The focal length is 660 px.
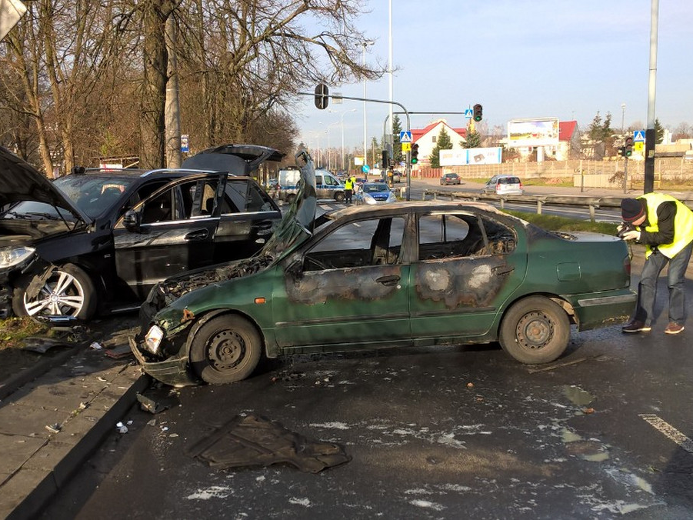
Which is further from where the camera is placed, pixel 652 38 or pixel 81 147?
pixel 81 147

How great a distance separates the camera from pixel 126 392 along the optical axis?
17.3ft

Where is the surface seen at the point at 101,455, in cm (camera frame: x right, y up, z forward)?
(-165, -131, 435)

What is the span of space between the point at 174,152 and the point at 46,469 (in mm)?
13497

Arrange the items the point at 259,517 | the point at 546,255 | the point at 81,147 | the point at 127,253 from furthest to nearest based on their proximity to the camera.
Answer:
the point at 81,147
the point at 127,253
the point at 546,255
the point at 259,517

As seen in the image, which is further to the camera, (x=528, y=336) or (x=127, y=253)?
(x=127, y=253)

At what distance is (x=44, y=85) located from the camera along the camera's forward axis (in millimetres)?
26903

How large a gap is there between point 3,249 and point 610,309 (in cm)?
599

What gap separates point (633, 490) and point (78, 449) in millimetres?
3364

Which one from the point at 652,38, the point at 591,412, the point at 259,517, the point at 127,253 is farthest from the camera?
the point at 652,38

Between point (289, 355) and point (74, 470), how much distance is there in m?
2.18

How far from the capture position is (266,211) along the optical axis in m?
9.28

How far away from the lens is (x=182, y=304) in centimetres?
554

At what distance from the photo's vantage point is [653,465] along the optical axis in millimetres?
4016

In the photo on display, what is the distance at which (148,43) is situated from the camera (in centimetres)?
1413

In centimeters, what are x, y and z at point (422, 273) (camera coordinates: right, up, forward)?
(68, -12, 590)

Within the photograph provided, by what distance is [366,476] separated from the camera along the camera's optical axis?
3.89 m

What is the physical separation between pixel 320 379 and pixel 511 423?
70.8 inches

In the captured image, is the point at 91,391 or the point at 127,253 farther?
the point at 127,253

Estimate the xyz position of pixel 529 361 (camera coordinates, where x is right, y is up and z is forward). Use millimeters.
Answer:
(1680, -937, 6088)

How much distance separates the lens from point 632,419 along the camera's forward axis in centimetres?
477

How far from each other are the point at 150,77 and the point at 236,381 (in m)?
11.2

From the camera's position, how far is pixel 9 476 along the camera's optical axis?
145 inches
